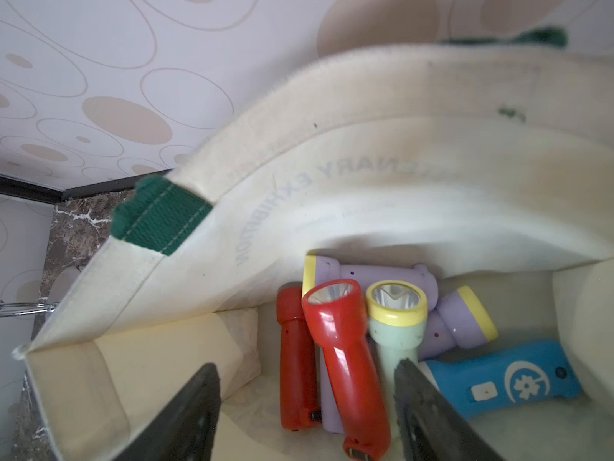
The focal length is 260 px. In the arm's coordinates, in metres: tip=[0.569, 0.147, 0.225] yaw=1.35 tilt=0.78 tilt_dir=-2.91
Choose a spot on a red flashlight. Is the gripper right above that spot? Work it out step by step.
Red flashlight: pixel (341, 346)
Going straight down, the gripper lands at: (361, 336)
Gap right in the picture ≈ -0.013 m
Gap up in the picture ≈ -0.006 m
Picture right, in the arm's axes = (cos(yaw), sin(yaw)) = (cos(1.35), sin(1.35)) = (0.219, 0.976)
Picture up, in the arm's axes = (-sin(yaw), cos(yaw)) = (-0.976, 0.219)
Move = gap right · picture right + gap up · picture up = -0.013 · (0.219, 0.976) + (-0.006) · (-0.976, 0.219) = (0.003, -0.014) m
New position = tip + move = (0.569, 0.147) + (0.003, -0.014) = (0.572, 0.133) m
Distance to move = √(0.003² + (-0.014)²) = 0.014 m
Lined up (within 0.02 m)? 0.014 < 0.02, so yes
